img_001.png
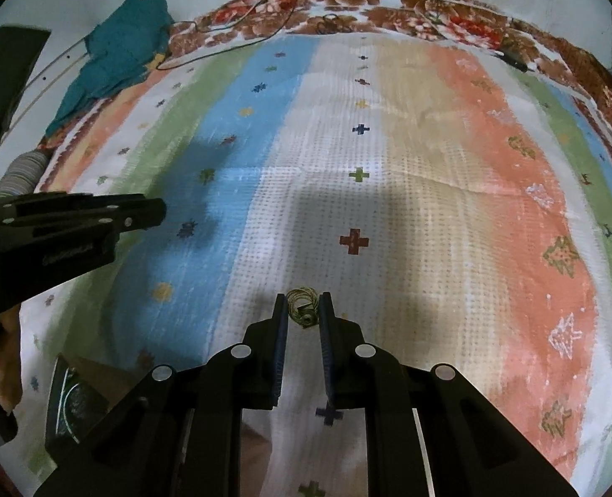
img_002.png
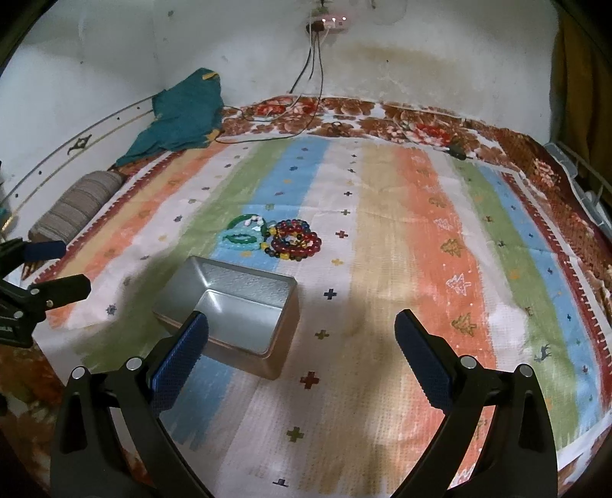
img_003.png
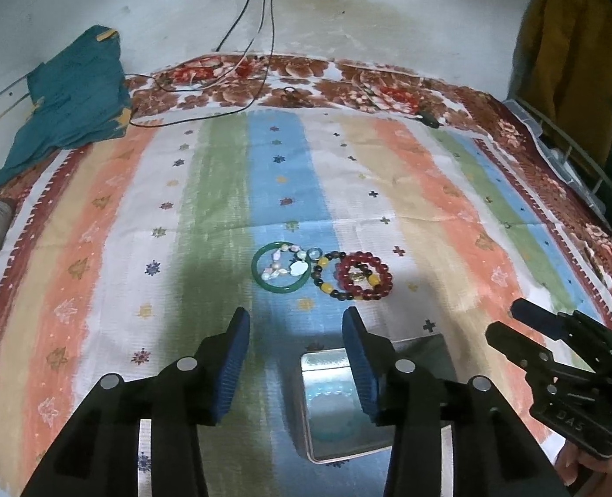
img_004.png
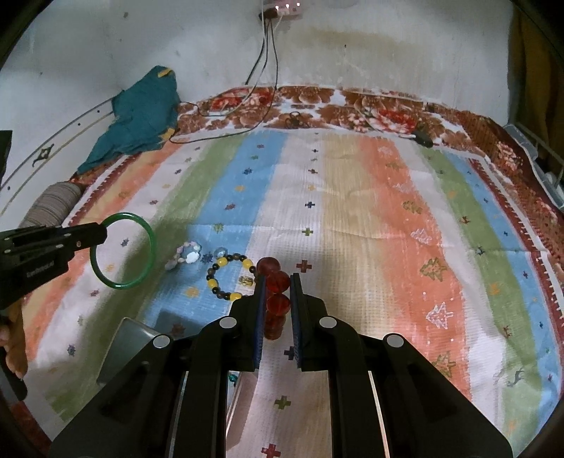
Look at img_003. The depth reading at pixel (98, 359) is 209 millimeters.
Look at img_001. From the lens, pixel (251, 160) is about 229 millimeters away.
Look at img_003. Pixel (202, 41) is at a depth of 655 millimeters.
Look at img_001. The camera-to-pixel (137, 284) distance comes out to 188 millimeters.
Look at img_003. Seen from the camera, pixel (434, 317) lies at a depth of 303 millimeters.
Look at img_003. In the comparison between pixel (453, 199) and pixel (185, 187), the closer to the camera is pixel (185, 187).
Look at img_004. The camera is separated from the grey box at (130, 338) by 166 millimeters.
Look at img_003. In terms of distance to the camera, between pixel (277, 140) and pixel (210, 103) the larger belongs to pixel (210, 103).
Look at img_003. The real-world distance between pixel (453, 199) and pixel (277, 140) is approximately 374 millimeters.
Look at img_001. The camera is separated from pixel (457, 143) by 206 millimeters.
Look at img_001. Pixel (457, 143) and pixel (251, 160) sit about 202 millimeters from each other.
